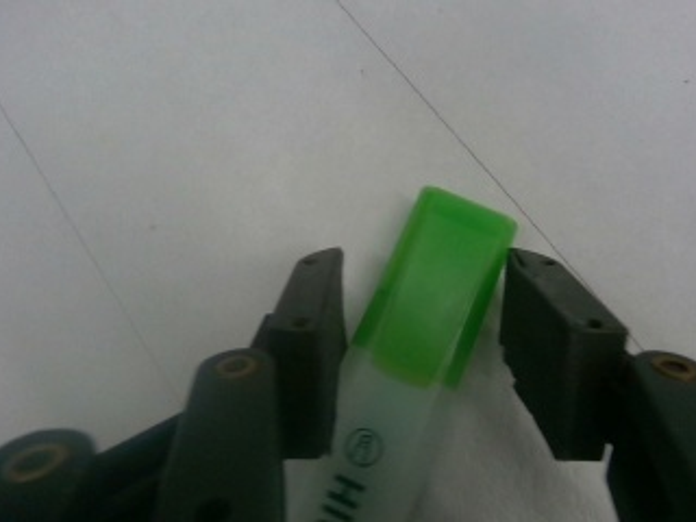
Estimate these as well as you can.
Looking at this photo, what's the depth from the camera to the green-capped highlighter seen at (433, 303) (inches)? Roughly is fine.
4

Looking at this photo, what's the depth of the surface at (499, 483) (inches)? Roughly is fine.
4

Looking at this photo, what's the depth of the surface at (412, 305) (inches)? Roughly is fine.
4

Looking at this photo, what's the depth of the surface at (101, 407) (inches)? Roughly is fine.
4

